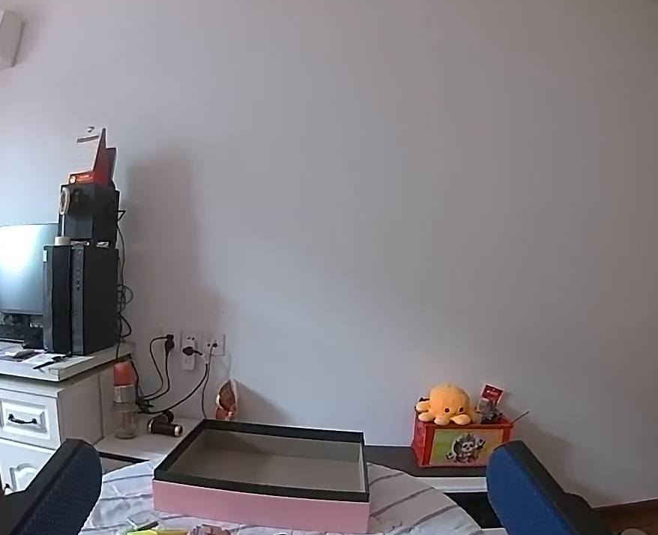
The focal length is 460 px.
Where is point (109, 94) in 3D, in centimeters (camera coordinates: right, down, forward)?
(-90.6, -75.5, 170.4)

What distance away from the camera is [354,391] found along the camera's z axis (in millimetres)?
1633

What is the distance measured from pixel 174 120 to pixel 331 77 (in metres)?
0.631

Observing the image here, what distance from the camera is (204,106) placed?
1.693 meters

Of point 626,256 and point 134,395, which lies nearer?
point 134,395

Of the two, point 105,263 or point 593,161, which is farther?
point 593,161

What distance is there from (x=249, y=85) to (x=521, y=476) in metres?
1.808

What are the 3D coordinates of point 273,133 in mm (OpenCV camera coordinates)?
(-200, -509, 1684)

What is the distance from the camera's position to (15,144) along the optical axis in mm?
1701

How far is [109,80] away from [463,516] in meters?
1.977

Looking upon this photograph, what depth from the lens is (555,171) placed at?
1.674m

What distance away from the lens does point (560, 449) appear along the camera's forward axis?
161.8cm

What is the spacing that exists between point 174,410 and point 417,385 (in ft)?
3.004

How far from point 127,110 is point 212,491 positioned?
1657 mm

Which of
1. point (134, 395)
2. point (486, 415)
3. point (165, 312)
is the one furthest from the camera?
point (165, 312)

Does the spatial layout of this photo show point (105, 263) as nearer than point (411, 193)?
Yes

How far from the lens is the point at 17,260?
1.512 metres

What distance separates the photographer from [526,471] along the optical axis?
93mm

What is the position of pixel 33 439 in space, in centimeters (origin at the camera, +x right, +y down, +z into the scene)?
(-87.8, 49.8, 110.3)

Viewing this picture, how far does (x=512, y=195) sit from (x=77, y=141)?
1625 millimetres

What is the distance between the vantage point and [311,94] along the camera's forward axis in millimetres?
1692

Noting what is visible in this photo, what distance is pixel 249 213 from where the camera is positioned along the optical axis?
1667 millimetres

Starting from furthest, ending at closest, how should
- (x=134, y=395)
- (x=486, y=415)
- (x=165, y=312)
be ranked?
(x=165, y=312)
(x=486, y=415)
(x=134, y=395)
